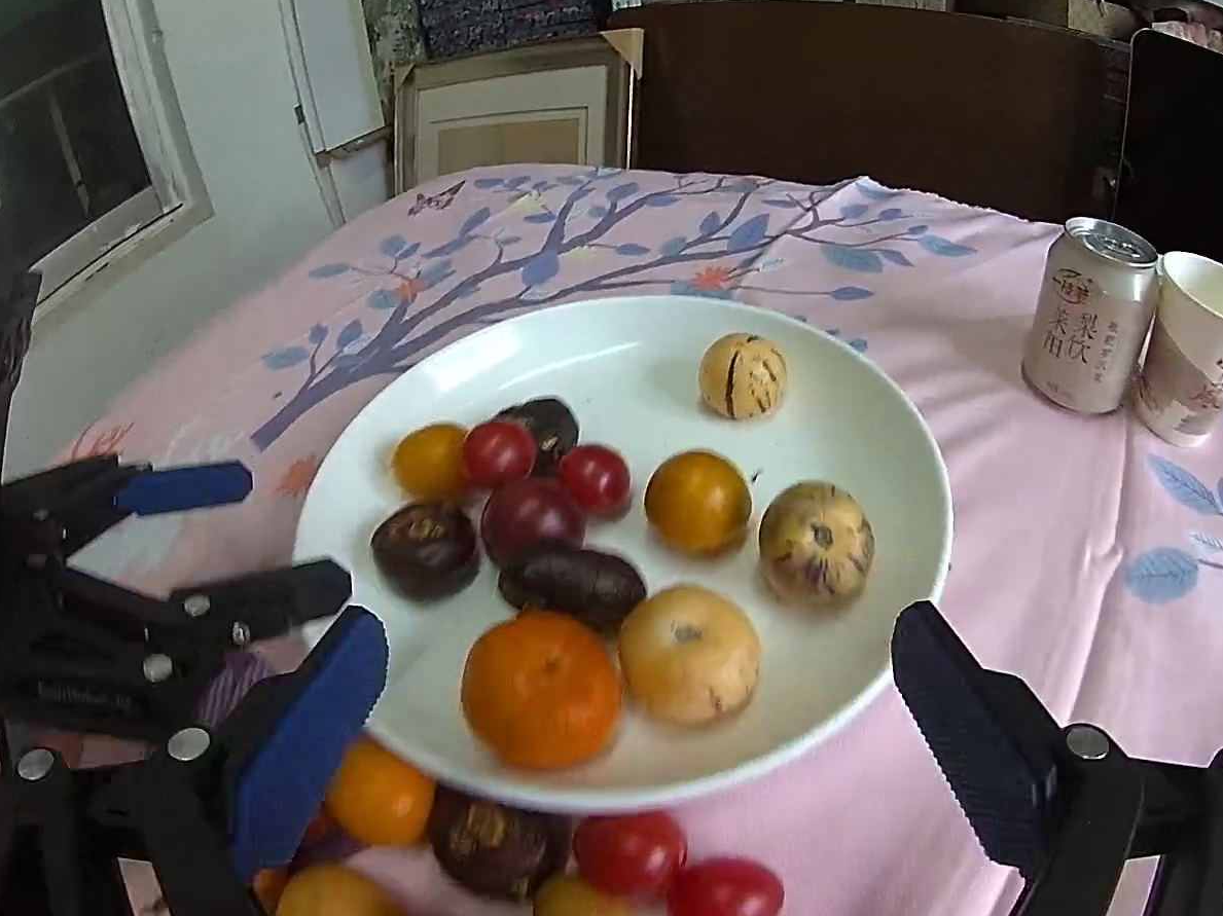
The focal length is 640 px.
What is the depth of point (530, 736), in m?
0.157
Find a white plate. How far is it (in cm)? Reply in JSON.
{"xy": [886, 432], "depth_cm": 25.1}
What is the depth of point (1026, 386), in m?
0.298
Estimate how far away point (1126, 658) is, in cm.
17.3
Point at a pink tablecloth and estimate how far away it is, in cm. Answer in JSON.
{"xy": [1102, 607], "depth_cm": 19.3}
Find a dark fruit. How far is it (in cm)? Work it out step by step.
Position in the image: (574, 586)
Edges: (499, 562), (639, 602)
Span in the image = √((639 − 499)² + (602 − 562)²) = 146 px
Real span ≈ 4.6 cm
Distance from the camera = focal length × real span / span in the image = 640 × 4.6 / 146 = 20.2 cm
